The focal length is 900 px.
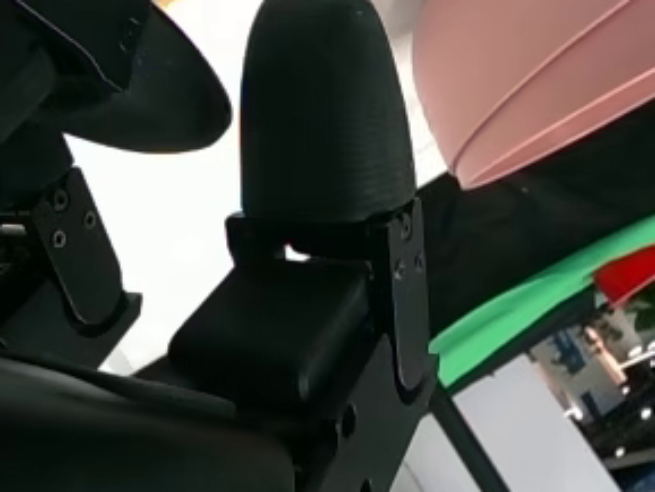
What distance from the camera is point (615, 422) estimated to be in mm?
4382

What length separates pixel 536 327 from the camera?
1.112m

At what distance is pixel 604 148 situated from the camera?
89.2 centimetres

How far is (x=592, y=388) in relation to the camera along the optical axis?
450.0cm

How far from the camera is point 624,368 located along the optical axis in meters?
4.512

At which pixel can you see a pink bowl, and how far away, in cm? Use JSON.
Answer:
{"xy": [588, 21], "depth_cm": 24.4}

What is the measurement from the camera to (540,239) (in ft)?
2.824

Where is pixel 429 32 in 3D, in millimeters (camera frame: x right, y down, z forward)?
(34, -71, 295)

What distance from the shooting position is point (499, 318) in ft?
3.073

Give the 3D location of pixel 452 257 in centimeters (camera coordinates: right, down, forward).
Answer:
(11.7, 1.0, 85.2)

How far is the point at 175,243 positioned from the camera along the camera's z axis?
1.322 ft
